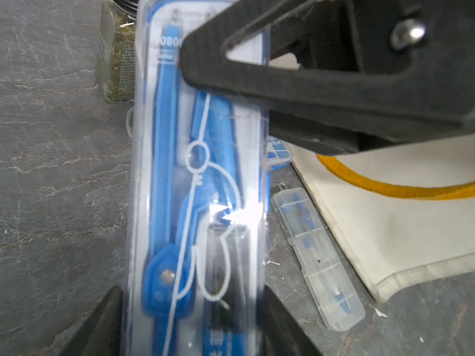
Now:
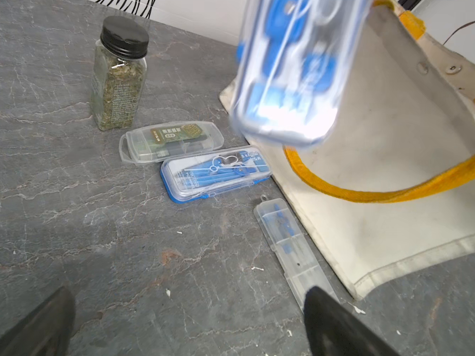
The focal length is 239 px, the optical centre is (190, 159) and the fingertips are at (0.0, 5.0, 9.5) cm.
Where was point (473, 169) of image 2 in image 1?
out of view
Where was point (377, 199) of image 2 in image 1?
[419, 195]
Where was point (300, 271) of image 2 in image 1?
[320, 268]
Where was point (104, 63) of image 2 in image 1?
[111, 20]
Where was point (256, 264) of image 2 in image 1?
[272, 257]
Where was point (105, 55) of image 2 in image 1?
[113, 11]
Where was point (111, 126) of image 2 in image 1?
[118, 97]
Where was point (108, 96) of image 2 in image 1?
[115, 61]
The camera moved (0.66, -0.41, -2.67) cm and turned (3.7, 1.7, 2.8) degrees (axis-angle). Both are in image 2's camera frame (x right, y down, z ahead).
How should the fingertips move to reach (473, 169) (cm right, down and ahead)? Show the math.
Match in image 1: out of view, so can't triangulate
Estimated depth ≈ 18.0 cm
Right of the camera = (x - centre x) * depth / focal length = (473 - 190) * 18.0 / 239 = 21.3 cm
Down from the camera = (y - centre y) * depth / focal length = (169 - 159) * 18.0 / 239 = 0.8 cm
From the fingertips = (right, down, depth) - fingertips = (21.3, 0.8, 18.0) - (0.0, 5.0, 9.5) = (21.3, -4.2, 8.5) cm
Between the fingers? no
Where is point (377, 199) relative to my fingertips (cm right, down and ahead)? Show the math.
Match in image 1: (419, 195)
Lens distortion: small
With the camera's turn undone = (419, 195) rotated by (-3.7, -1.7, -2.8) degrees = (410, 199)
Disparity in x = 410 - 377 = 33 px
Pixels from centre = 410 - 190 = 220 px
Depth = (focal length * move right - pixels from centre * move ahead) / disparity = (239 * 0.66 - 220 * (-2.67)) / 33 = (157.74 - (-587.4)) / 33 = 745.14 / 33 = 22.6 cm
Right of the camera ≈ 17.8 cm
Down from the camera ≈ 3.6 cm
From the fingertips = (right, down, depth) - fingertips = (17.8, 3.6, 22.6) - (0.0, 5.0, 9.5) = (17.8, -1.4, 13.1) cm
Between the fingers? no
